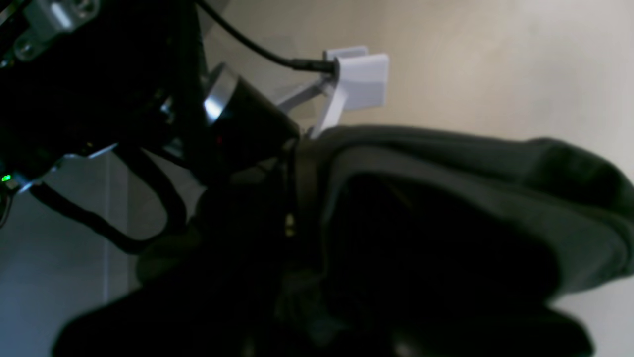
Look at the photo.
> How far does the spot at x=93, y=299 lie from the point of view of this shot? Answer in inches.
About 42.2 inches.
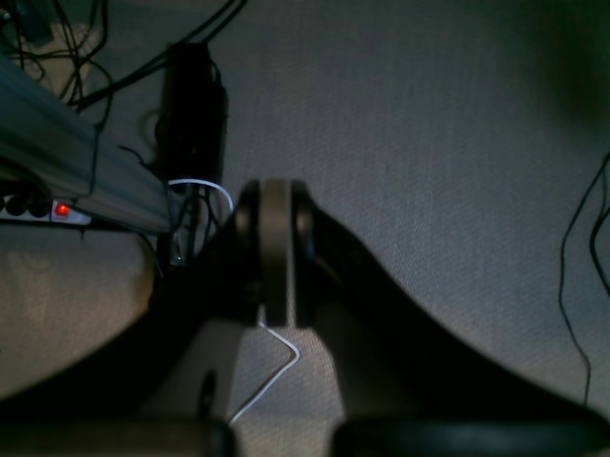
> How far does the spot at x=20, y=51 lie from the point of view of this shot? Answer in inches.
About 27.7 inches.
